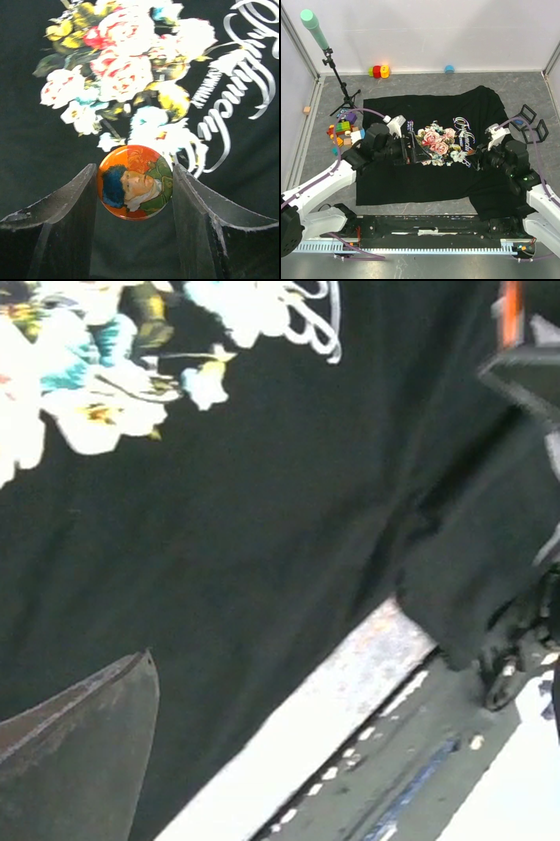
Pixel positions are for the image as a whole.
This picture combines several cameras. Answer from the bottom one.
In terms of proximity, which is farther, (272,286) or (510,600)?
(510,600)

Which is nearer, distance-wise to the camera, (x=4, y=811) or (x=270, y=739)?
(x=4, y=811)

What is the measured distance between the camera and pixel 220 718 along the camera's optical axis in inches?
12.09

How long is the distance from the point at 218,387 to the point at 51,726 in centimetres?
21.7

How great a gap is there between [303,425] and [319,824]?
0.684ft

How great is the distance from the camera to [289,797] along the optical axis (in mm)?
345

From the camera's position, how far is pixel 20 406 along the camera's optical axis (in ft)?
0.80

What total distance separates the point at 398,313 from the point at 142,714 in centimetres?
30.2

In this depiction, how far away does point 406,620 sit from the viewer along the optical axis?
1.315ft

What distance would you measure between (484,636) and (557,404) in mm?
222

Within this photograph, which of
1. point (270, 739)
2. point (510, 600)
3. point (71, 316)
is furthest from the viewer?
point (510, 600)

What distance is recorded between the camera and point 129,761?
133 millimetres

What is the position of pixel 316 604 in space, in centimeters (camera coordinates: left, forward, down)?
(-1.9, 34.3, 2.2)

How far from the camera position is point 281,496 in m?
0.33

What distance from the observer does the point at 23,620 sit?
248mm

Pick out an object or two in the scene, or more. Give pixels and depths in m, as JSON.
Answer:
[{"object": "shirt", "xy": [156, 487], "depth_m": 0.281}]

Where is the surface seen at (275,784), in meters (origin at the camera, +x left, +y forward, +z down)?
(0.002, 0.338, 0.112)

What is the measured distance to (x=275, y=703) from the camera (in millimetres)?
330
